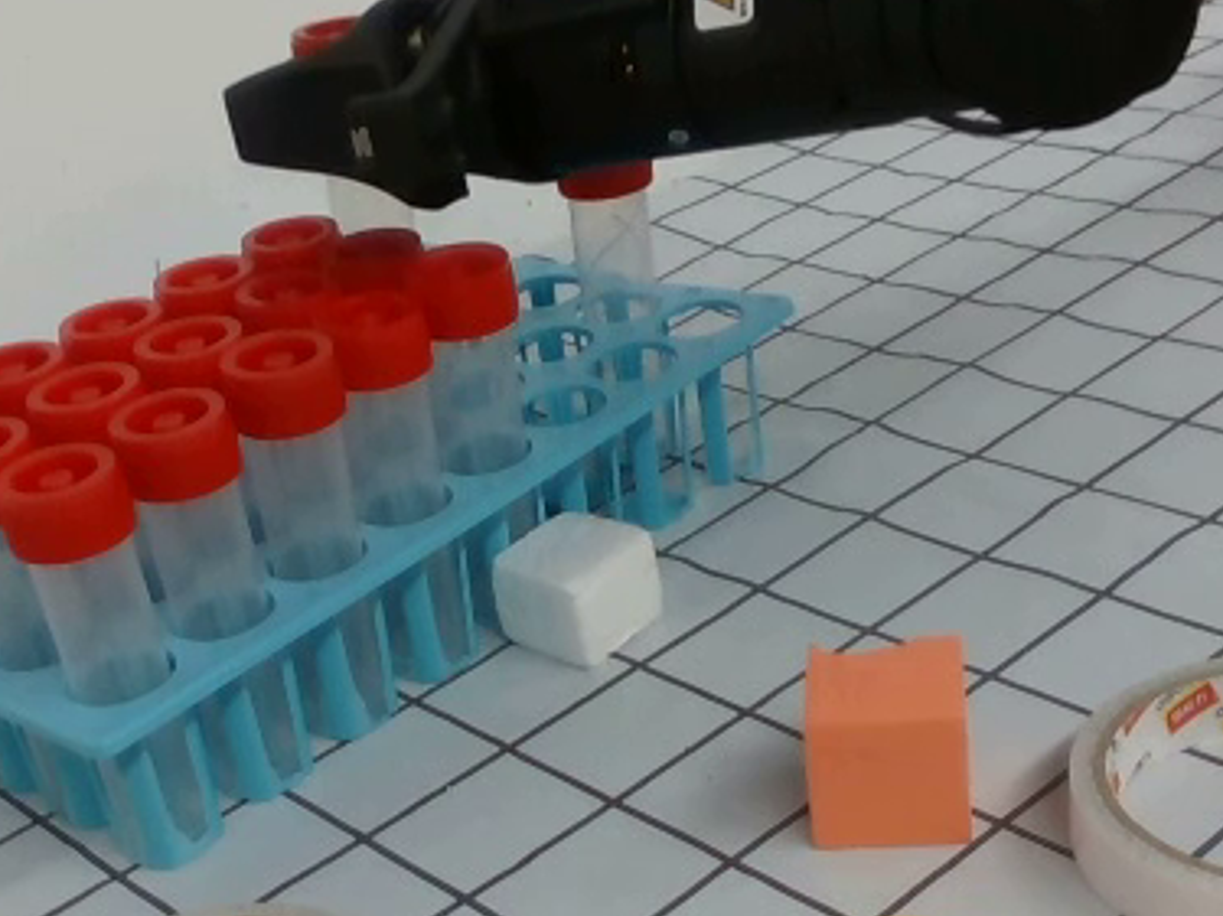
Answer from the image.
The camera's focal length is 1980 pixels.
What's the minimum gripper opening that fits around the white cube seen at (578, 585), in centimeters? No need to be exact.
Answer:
5 centimeters
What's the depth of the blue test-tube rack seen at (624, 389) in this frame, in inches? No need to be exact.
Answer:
23 inches
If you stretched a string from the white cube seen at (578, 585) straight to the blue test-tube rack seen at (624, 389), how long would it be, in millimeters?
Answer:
81 millimeters
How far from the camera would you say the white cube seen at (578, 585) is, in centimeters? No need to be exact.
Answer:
54 centimeters
